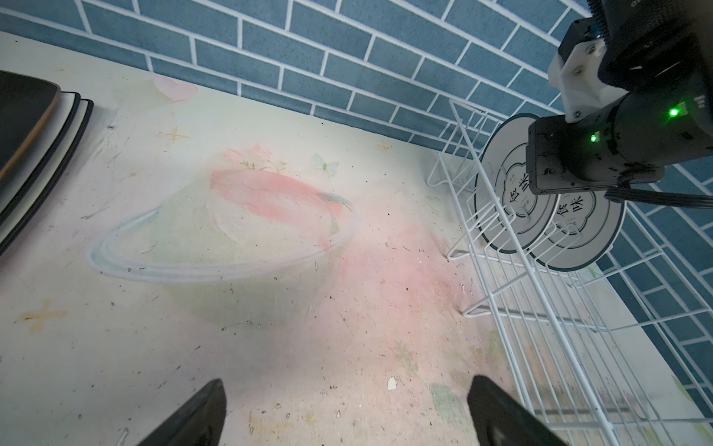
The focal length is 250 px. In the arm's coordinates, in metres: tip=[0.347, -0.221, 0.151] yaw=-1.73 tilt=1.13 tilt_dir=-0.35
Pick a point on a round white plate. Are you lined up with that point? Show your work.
Round white plate: pixel (533, 208)
Where the gripper would land if lowered straight down: (278, 418)
Error right in the picture ≈ 0.285 m
Error up in the picture ≈ 0.215 m
Picture right, in the arm's axes = (cos(yaw), sin(yaw)) = (cos(-1.73), sin(-1.73)) = (-0.159, -0.987)
Picture up, in the arm's axes = (-sin(yaw), cos(yaw)) = (0.987, -0.159)
Move = error right × picture right + error up × picture up = 0.285 × (-0.159, -0.987) + 0.215 × (0.987, -0.159) = (0.167, -0.315) m
Goal = tip + move = (0.347, -0.221) + (0.167, -0.315) = (0.514, -0.536) m
Distance to move = √(0.167² + (-0.315)²) = 0.357 m
Lined up (within 0.02 m)? 0.357 ≥ 0.02, so no
